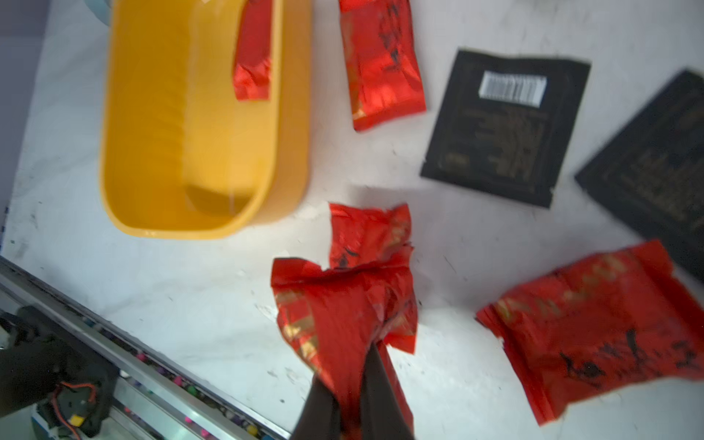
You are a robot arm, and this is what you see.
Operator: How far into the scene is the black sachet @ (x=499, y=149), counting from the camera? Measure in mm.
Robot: 161
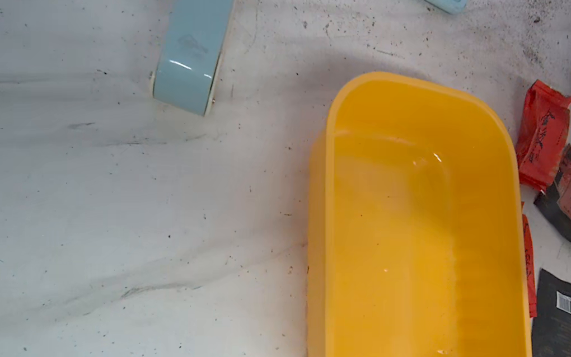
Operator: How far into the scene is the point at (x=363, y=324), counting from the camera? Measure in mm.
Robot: 282
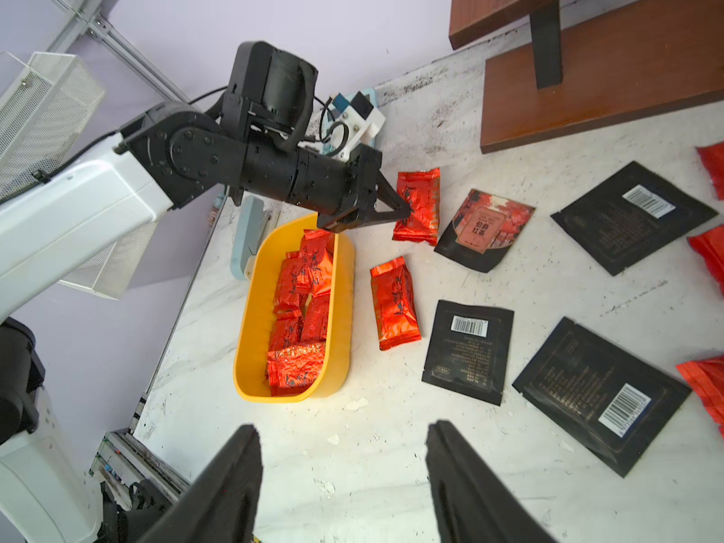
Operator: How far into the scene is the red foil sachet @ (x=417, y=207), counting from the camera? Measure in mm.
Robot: 396
